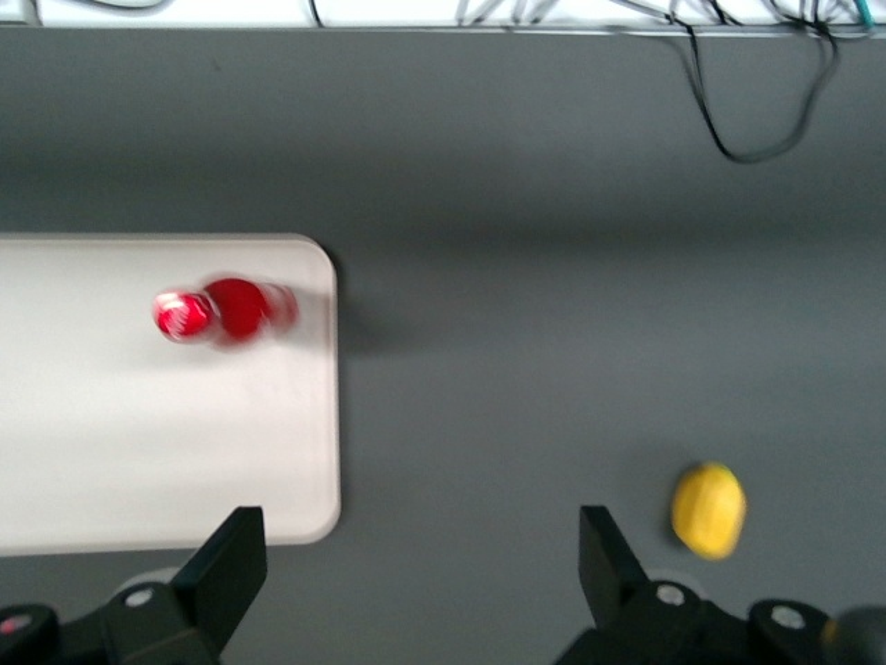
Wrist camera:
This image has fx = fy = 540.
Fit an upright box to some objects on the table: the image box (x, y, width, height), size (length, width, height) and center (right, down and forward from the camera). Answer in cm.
yellow mango: [671, 463, 75, 97]; [7.9, 4.9, 5.0]; [23.6, 15.7, 48.0] cm

